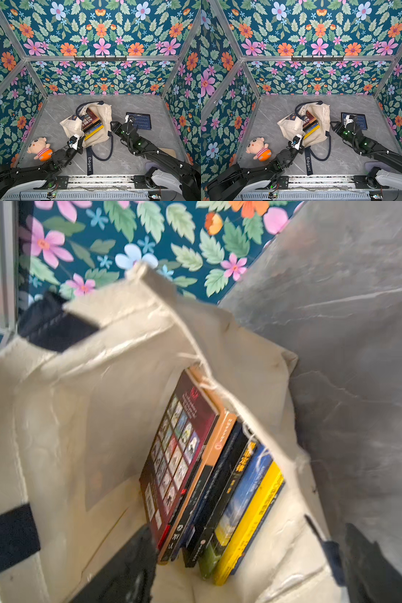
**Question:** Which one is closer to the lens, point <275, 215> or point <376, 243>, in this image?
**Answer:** Point <376, 243>

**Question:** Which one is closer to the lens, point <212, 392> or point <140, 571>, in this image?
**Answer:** Point <140, 571>

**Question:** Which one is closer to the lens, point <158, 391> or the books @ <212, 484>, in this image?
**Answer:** The books @ <212, 484>

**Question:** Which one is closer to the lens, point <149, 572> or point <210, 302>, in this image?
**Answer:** Point <149, 572>

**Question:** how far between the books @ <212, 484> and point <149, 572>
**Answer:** About 195 millimeters

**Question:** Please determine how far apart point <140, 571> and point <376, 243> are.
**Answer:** About 359 millimeters

